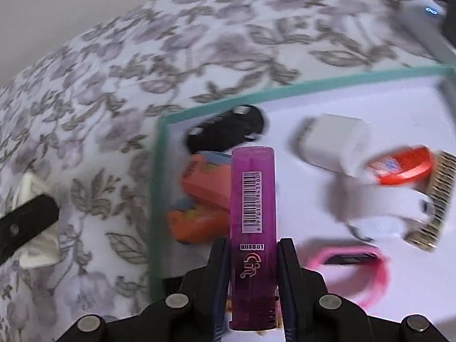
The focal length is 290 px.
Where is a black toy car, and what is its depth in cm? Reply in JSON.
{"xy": [227, 127], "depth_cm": 24.7}
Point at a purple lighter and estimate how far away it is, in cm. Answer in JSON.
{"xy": [252, 210], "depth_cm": 12.0}
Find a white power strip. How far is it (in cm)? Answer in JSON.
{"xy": [429, 18], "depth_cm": 24.7}
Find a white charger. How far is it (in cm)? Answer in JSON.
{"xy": [332, 139], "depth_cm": 21.1}
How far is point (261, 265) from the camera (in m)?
0.111
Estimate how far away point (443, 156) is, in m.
0.199
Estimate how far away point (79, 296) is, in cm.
24.7
